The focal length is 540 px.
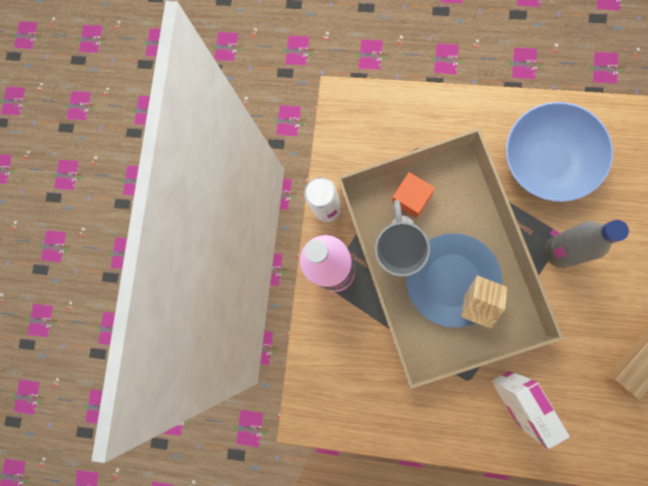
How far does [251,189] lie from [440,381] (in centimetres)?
74.0

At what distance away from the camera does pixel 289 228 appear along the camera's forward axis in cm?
181.4

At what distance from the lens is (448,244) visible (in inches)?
38.32

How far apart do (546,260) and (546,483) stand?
3.251ft

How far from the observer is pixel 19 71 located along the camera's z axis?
6.571ft

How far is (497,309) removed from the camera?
0.873 m

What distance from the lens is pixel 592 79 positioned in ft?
5.833

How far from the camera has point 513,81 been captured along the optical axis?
1.804m

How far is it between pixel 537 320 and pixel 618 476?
285 mm

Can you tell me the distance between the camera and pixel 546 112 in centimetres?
96.9

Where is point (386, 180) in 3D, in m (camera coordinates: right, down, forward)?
(0.117, -0.117, 1.014)

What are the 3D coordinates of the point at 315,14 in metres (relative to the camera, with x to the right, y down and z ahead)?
(-0.030, -0.809, 1.912)

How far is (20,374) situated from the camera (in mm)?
1839

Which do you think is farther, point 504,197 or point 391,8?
point 391,8

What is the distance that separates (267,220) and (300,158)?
29.4 cm

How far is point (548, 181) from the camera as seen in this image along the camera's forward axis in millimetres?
981

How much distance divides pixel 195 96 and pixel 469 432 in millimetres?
774

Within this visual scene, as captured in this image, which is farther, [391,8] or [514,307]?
[391,8]

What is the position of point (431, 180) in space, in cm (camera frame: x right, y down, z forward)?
(20.1, -11.6, 100.5)

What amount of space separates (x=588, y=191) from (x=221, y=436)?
133.8 centimetres
